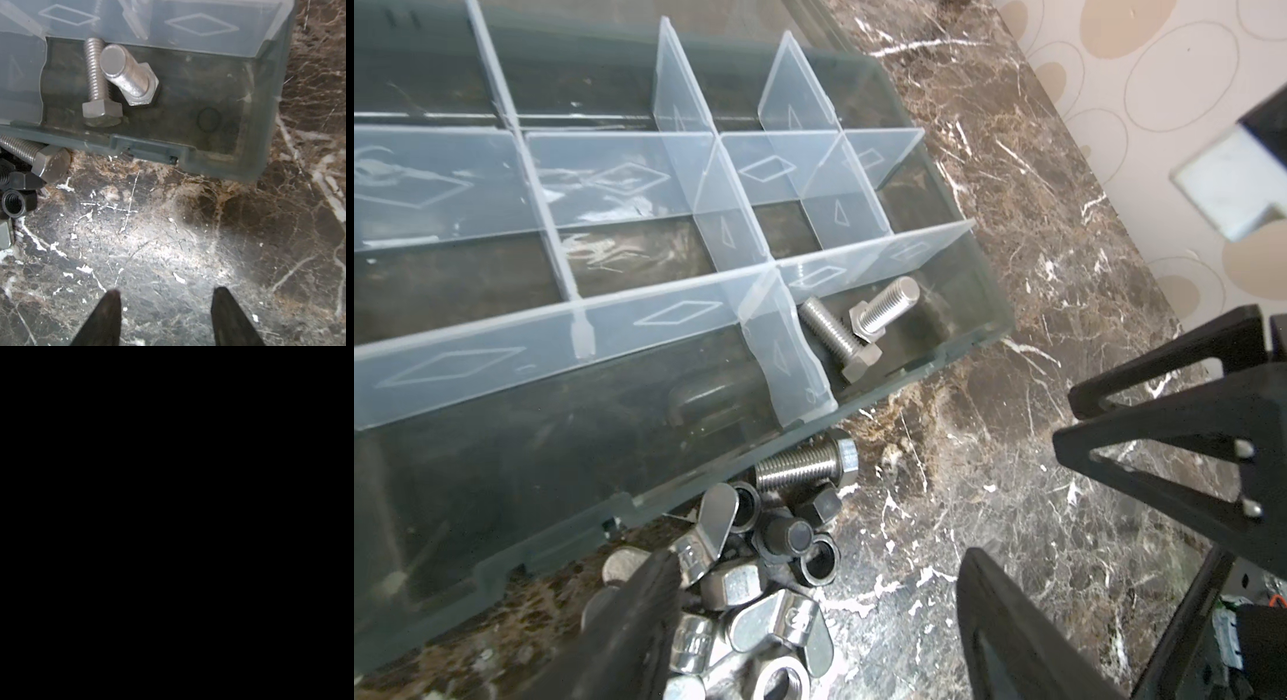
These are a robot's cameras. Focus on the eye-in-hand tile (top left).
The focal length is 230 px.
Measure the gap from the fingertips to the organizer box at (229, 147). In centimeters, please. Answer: 9.5 centimeters
